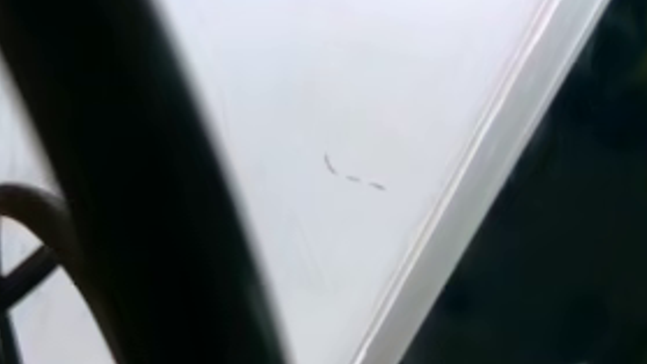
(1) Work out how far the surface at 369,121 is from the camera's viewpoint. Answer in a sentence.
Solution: It's about 15 in away.
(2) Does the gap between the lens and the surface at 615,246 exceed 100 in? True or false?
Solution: false
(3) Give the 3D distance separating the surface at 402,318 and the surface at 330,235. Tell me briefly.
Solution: Somewhere around 3 in.
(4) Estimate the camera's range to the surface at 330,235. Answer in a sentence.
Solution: Its depth is about 17 in.
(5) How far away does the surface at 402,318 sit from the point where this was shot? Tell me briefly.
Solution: Around 18 in.
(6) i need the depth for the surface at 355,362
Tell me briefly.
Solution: 18 in from the camera.
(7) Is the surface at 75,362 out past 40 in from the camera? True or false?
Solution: false
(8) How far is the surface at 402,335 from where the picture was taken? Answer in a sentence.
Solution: The surface at 402,335 sits about 18 in away.
